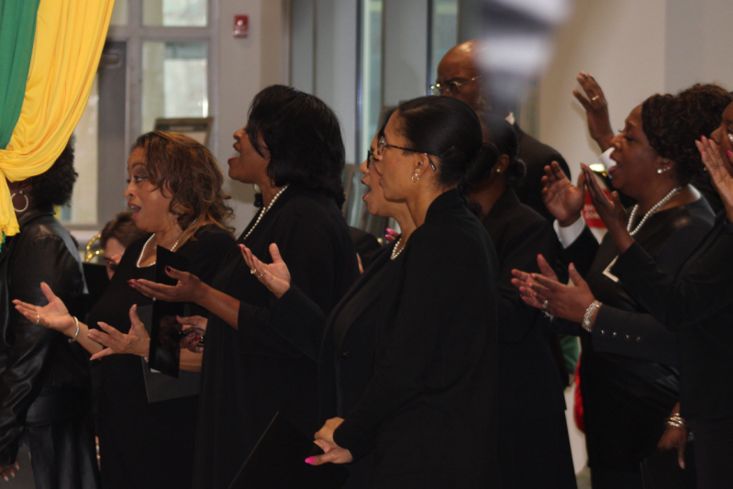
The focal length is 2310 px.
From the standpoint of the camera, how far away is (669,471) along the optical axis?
5882mm

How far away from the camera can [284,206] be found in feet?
19.0

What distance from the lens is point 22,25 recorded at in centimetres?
606

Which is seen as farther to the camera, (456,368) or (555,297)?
(555,297)

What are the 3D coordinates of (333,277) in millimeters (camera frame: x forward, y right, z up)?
(5746, -82, -82)

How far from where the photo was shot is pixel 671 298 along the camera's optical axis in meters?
5.54

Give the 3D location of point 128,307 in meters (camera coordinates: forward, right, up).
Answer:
(6.33, -0.65, -0.17)

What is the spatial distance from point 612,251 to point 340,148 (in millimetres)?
856

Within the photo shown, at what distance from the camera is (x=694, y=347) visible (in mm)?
5643

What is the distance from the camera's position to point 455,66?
7.60 metres

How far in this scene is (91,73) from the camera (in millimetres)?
6196

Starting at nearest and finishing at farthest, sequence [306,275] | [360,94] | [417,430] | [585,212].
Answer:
[417,430] → [306,275] → [585,212] → [360,94]

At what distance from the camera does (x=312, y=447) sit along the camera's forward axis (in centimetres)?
510

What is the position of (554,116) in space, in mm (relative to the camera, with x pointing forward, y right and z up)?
(13290, 1078, 736)

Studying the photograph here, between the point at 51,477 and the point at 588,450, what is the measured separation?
62.4 inches

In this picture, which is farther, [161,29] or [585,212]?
[161,29]

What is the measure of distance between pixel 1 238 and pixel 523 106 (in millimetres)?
7611

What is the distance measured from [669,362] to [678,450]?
23 centimetres

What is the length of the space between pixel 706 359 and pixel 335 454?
3.75 feet

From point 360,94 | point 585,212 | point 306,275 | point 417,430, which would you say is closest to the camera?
point 417,430

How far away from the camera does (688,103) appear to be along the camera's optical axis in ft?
20.8

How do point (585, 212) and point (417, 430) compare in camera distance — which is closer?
point (417, 430)

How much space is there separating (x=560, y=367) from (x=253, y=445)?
204 centimetres
